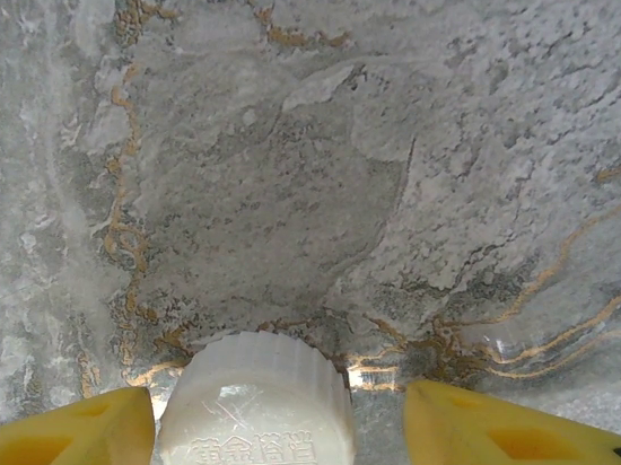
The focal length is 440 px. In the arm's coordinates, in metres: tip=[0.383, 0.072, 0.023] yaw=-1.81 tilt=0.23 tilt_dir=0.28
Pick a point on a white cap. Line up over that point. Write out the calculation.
White cap: at (257, 432)
Going straight down, the gripper lands at: (278, 405)
Gap right in the image ≈ -0.004 m
Gap up in the image ≈ -0.002 m
Image right, in the arm's axes = (cos(yaw), sin(yaw)) = (cos(-1.81), sin(-1.81)) = (-0.237, -0.972)
Image up, in the arm's axes = (-sin(yaw), cos(yaw)) = (0.972, -0.237)
Move = gap right × image right + gap up × image up = -0.004 × (-0.237, -0.972) + (-0.002) × (0.972, -0.237) = (-0.001, 0.004) m
Target = tip + move = (0.383, 0.072) + (-0.001, 0.004) = (0.382, 0.076) m
Length of the move = √((-0.001)² + 0.004²) = 0.004 m
Lined up already (within 0.02 m)? 0.004 < 0.02, so yes
